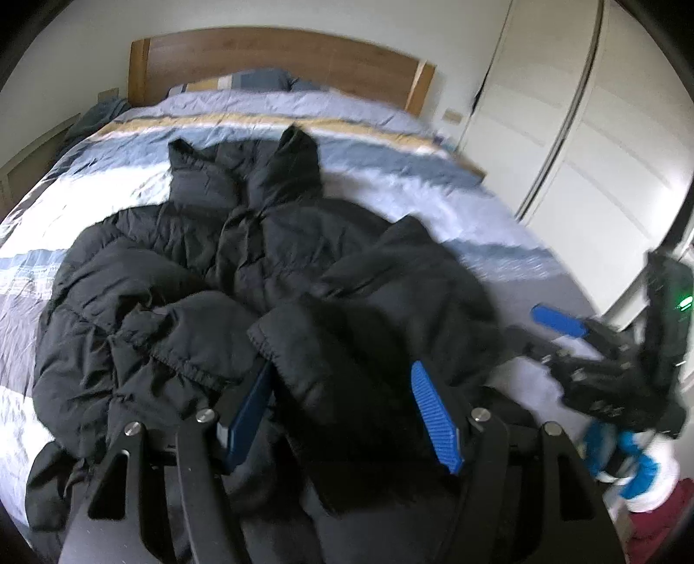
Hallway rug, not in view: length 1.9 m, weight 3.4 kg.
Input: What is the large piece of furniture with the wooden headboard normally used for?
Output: It is normally used for sleeping on.
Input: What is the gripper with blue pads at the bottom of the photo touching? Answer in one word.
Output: Jacket
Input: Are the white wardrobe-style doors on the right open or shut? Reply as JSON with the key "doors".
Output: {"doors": "shut"}
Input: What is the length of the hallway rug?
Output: The hallway rug is 1.9 m long.
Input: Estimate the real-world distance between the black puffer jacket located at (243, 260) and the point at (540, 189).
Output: Approximately 168.1 centimetres.
